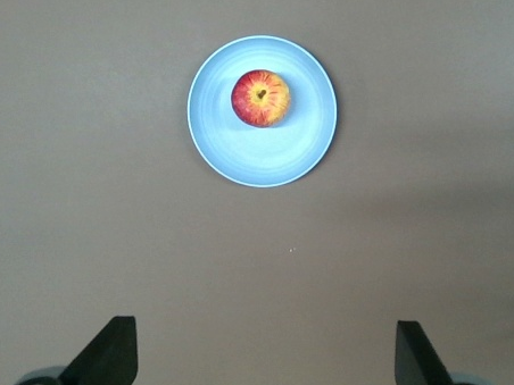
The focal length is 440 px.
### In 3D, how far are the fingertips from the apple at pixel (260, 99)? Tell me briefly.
410 mm away.

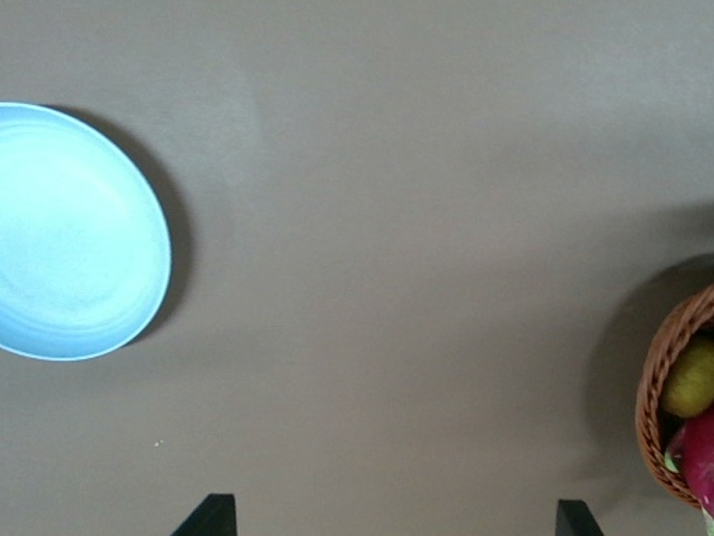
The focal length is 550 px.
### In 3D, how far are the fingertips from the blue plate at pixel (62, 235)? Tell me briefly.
415 mm away.

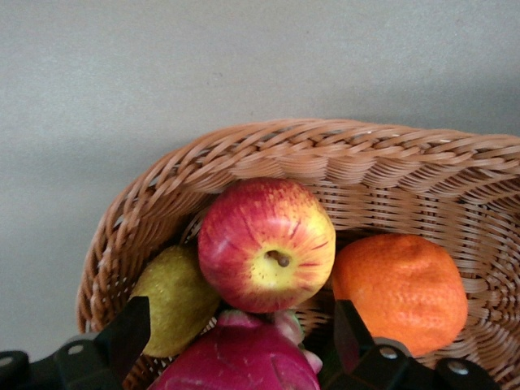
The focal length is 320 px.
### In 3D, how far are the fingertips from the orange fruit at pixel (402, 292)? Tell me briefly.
84 mm away.

